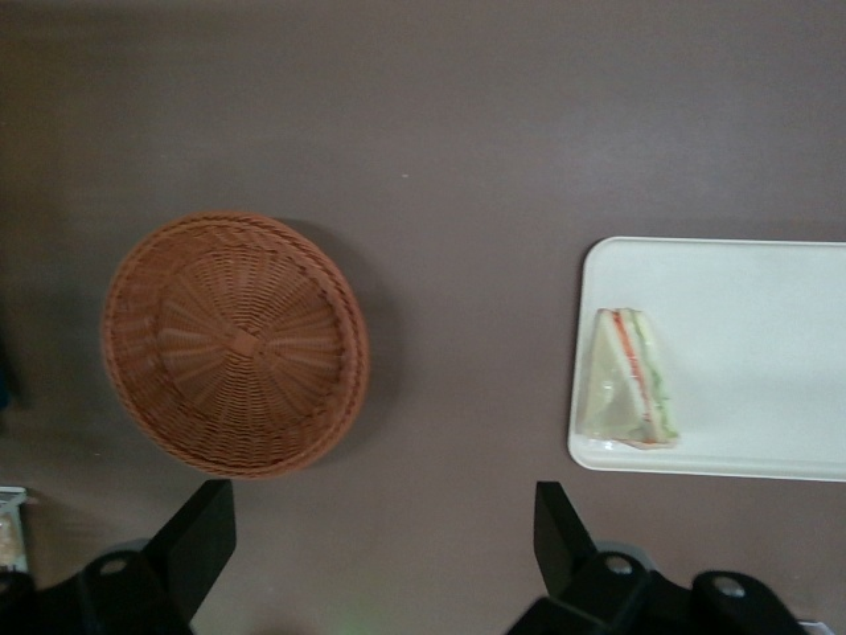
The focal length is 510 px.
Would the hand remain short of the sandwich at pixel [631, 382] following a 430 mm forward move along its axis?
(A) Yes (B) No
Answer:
B
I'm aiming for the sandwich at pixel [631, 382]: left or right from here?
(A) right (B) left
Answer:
A
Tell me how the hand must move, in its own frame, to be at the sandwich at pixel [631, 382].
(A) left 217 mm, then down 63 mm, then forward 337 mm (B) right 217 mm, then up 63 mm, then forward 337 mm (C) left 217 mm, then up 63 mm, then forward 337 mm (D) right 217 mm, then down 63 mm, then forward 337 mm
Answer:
D
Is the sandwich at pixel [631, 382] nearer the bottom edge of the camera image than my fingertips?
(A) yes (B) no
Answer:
B
